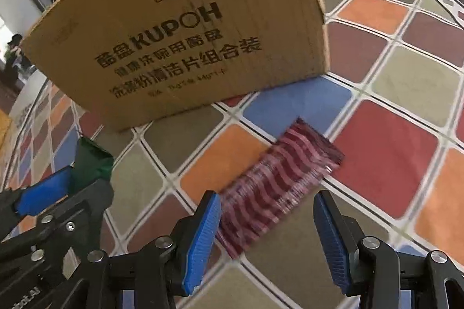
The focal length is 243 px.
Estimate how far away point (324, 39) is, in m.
0.16
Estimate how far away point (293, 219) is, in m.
0.14
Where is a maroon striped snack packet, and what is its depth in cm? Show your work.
Position in the image: (278, 188)
Edges: (250, 166), (292, 210)
Apparent size = sqrt((292 - 250)^2 + (210 - 166)^2) = 61 px
Real size: about 4.0 cm
Depth = focal length * real size / apparent size = 243 * 4.0 / 61 = 15.9 cm
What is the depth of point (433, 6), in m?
0.21
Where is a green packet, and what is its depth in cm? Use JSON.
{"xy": [92, 162], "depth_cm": 11.9}
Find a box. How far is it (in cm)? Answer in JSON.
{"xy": [184, 25], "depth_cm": 13.5}
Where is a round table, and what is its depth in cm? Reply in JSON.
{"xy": [459, 135], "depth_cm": 13.5}
